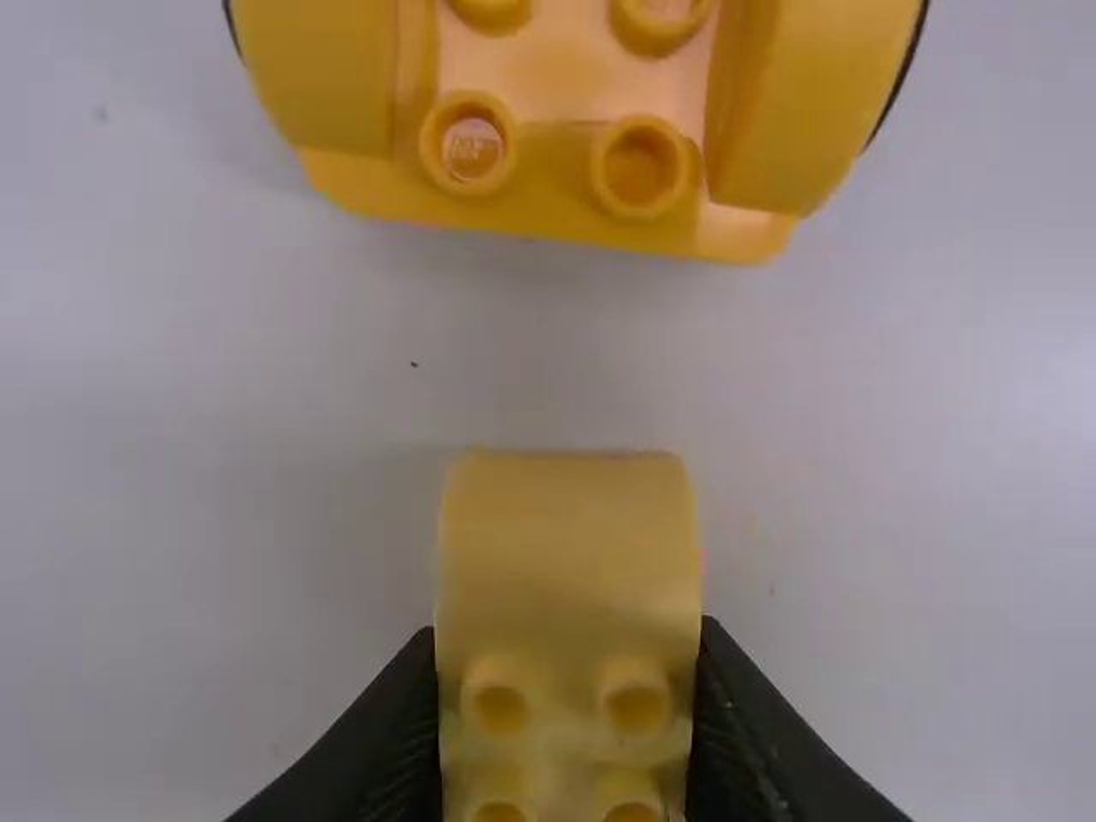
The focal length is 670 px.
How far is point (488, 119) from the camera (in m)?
0.064
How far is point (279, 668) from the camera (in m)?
0.103
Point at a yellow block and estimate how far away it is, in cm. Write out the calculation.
Position in the image: (569, 617)
Endpoints: (437, 637), (697, 637)
Span in pixels = 697 - 437 = 260 px
True span ≈ 3.0 cm
Depth = focal length * true span / span in pixels = 670 * 3.0 / 260 = 7.7 cm
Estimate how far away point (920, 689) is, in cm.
10.9
